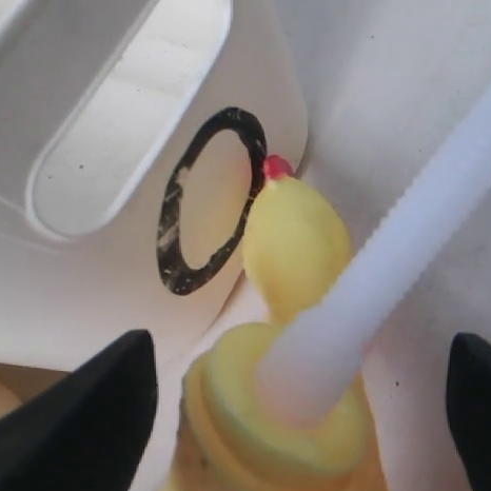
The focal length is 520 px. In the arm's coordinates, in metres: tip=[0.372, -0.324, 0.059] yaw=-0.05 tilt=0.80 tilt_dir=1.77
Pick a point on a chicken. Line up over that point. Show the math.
Chicken: pixel (297, 250)
Where the gripper would land: (305, 367)
Gap right in the picture ~ -0.010 m
Gap up in the picture ~ 0.042 m
Picture right, in the arm's axes = (cos(yaw), sin(yaw)) = (cos(-0.05), sin(-0.05)) = (0.999, -0.050)
Picture up, in the arm's axes = (-sin(yaw), cos(yaw)) = (0.050, 0.999)
Move = gap right * picture right + gap up * picture up = -0.010 * (0.999, -0.050) + 0.042 * (0.050, 0.999) = (-0.008, 0.042) m
New position = tip + move = (0.372, -0.324) + (-0.008, 0.042) = (0.364, -0.282) m
Distance to move = sqrt((-0.008)**2 + 0.042**2) = 0.043 m
Lined up already (within 0.02 m)? 0.043 >= 0.02, so no
